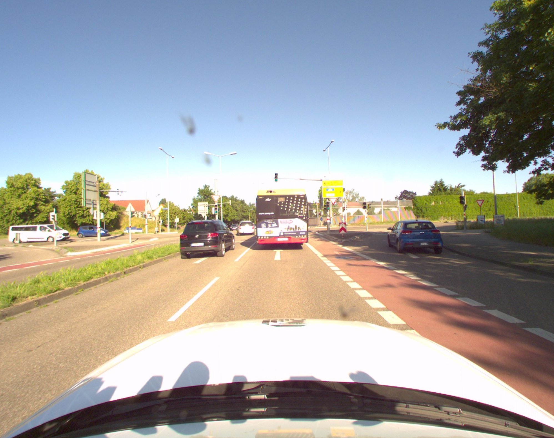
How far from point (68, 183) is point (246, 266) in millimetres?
57245

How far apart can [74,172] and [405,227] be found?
61.4 metres

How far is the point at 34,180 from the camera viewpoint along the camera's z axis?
53786 mm

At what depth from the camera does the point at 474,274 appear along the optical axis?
23.4 ft

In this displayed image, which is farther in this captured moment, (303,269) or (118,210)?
(118,210)

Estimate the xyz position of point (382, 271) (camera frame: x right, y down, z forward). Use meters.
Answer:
(3.02, 1.48, 7.64)

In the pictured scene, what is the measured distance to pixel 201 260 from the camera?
10962 mm

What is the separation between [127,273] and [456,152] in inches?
504

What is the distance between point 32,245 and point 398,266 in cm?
3169

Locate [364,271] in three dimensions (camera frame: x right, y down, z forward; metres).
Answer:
(2.52, 1.49, 7.73)

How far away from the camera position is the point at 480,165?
12.6m

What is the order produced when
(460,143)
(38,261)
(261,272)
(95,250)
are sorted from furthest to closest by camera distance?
(95,250)
(38,261)
(460,143)
(261,272)

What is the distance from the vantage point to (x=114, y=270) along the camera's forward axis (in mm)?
8386

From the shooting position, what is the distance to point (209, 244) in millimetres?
11043

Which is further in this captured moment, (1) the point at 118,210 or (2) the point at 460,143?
(1) the point at 118,210

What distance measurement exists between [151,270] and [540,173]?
15712mm

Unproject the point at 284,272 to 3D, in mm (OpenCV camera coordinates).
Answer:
(220, 1540, 7916)

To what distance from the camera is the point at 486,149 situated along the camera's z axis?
9182 millimetres

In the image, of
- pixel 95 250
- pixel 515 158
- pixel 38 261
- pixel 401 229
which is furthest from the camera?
pixel 95 250

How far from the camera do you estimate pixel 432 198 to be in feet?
197

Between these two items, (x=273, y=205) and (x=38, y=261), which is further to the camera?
(x=38, y=261)

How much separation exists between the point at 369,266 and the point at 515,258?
477 cm

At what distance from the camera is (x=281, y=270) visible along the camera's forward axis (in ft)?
26.4
